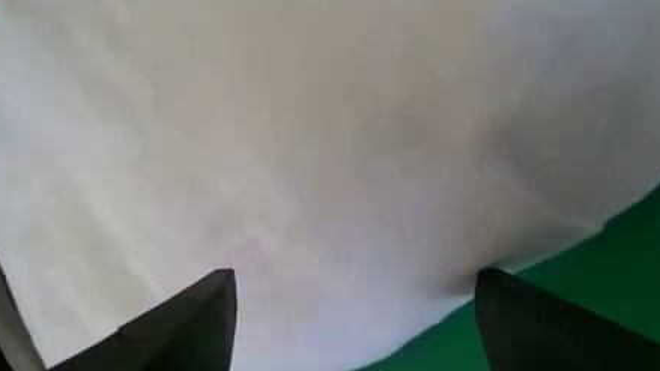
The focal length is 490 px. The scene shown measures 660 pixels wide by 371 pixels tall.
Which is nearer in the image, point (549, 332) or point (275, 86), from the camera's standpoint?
point (549, 332)

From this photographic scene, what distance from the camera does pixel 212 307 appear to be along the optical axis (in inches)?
3.23

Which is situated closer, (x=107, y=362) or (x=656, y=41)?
(x=107, y=362)

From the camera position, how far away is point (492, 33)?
0.12 metres

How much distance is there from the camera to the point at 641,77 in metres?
0.10

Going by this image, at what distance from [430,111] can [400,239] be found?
3.4cm

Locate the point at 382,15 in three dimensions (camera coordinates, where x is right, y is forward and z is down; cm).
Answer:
(1.4, 13.5, -4.6)

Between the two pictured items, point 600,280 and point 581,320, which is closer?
point 581,320

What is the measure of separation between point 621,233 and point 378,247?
6.0 cm

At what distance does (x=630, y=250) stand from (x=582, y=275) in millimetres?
12

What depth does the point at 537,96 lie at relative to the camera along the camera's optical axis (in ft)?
0.36

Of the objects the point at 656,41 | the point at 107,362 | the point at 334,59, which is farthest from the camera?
the point at 334,59

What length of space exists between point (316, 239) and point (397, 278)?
2.7 cm

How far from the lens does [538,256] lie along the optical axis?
120mm

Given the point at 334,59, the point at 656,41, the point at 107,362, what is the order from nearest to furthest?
the point at 107,362, the point at 656,41, the point at 334,59

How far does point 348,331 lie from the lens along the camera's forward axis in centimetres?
14.5

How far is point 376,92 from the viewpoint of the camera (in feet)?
0.44

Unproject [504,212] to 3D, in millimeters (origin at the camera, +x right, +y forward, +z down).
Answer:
(41, 115, 6)

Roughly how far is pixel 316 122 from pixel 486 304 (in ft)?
0.23

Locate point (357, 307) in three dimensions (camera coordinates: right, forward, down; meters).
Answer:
(0.008, 0.141, 0.036)

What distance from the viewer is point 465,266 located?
122mm

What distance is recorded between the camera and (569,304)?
0.08 m

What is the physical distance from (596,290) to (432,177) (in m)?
0.05
